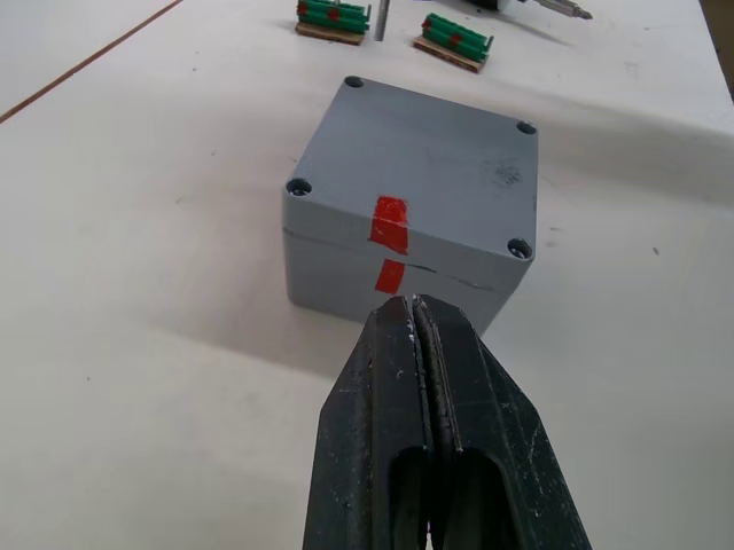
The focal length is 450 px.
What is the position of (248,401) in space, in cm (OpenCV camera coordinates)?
(-3.9, 4.2, 14.6)

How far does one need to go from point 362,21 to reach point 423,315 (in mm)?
266

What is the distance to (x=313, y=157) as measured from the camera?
0.140m

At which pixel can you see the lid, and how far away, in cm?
[430, 160], 14.7 cm

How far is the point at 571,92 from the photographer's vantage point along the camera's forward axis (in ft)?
0.973

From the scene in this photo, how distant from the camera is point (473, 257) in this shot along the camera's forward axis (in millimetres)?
130

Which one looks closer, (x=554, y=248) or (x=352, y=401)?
(x=352, y=401)

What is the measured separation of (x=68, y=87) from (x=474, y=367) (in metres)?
0.252

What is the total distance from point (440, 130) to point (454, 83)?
0.465 feet

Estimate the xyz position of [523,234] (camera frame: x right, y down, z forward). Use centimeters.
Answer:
(4.6, -1.2, 13.3)

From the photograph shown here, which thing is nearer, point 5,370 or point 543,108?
point 5,370

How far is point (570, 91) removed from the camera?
29.7cm

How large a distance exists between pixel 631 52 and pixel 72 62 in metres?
0.385

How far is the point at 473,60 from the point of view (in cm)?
29.6

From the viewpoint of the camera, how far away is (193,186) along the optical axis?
0.646ft

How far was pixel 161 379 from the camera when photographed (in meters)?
0.146

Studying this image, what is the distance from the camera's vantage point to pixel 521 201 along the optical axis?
0.142 metres
